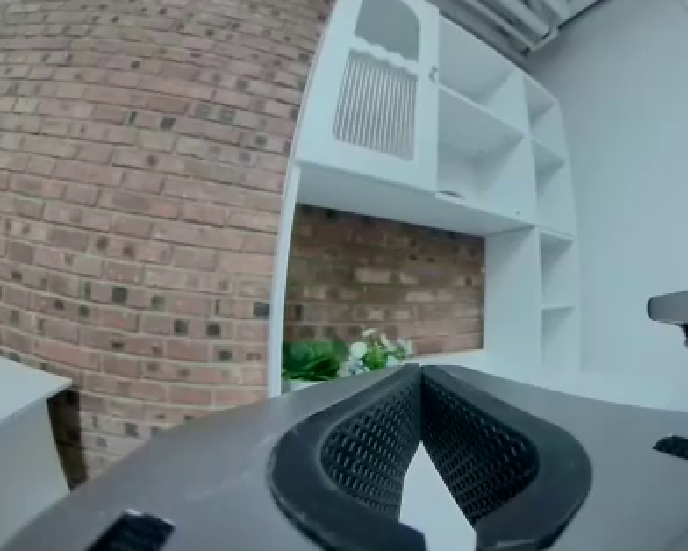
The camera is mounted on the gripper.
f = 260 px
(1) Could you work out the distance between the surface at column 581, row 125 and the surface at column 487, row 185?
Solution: Around 78 centimetres, point to point.
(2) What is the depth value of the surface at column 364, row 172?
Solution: Roughly 48 centimetres.
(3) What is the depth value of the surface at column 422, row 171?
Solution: Depth: 52 centimetres.
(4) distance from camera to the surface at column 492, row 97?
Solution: 80 centimetres from the camera.
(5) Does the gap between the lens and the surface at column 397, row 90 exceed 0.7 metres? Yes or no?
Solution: no
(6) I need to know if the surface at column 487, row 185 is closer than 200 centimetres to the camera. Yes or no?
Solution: yes
